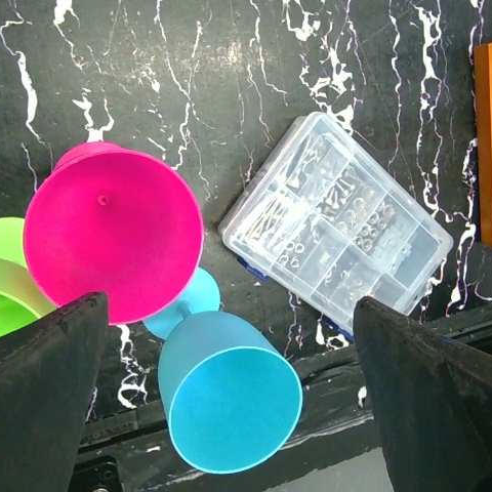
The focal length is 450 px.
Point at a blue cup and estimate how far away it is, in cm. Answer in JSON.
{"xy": [230, 384], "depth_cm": 31.3}
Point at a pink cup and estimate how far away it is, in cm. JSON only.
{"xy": [112, 224], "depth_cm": 29.1}
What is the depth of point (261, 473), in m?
0.492
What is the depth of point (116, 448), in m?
0.431
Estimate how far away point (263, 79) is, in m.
0.374
